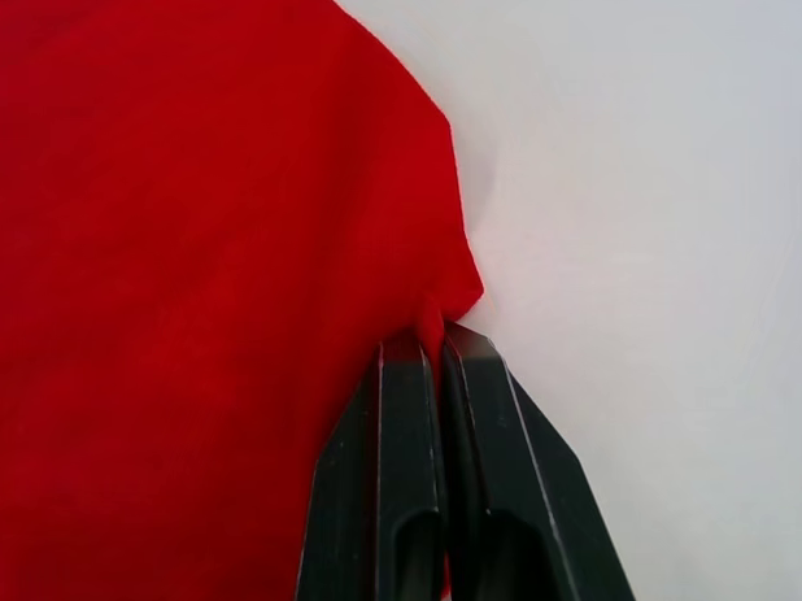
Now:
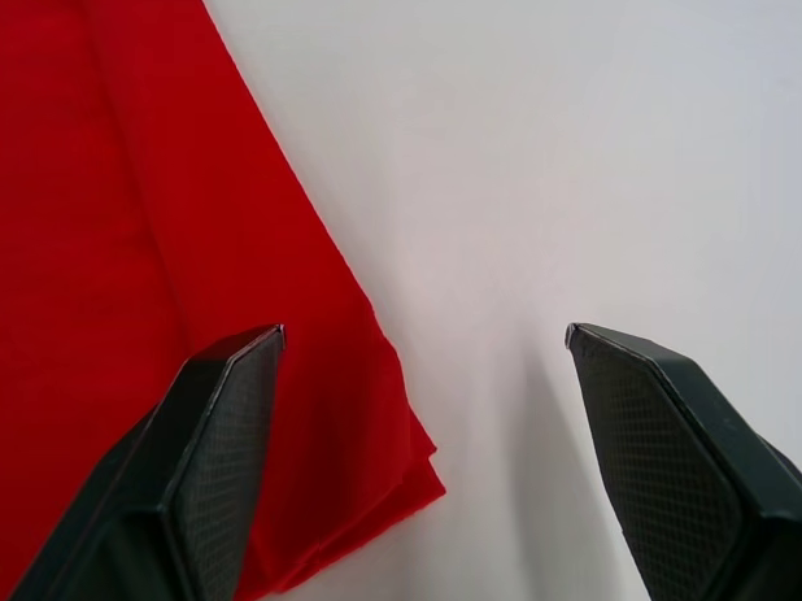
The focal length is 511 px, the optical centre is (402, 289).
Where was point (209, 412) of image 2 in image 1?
on the gripper
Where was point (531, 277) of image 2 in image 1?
hidden
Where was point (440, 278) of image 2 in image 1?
hidden
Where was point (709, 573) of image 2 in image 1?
on the gripper
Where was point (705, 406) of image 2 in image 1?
on the gripper
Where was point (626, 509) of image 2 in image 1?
on the gripper
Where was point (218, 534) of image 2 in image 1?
on the gripper
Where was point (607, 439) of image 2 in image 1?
on the gripper
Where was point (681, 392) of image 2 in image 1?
on the gripper
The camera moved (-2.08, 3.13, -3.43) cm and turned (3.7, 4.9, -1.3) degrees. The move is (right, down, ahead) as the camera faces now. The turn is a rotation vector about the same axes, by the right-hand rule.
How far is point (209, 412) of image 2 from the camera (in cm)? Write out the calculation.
In image 1: it moves with the camera, so can't triangulate
Estimated depth ≈ 6.4 cm
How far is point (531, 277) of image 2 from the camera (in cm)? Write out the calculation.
In image 1: hidden, so can't triangulate
Estimated depth ≈ 12.9 cm
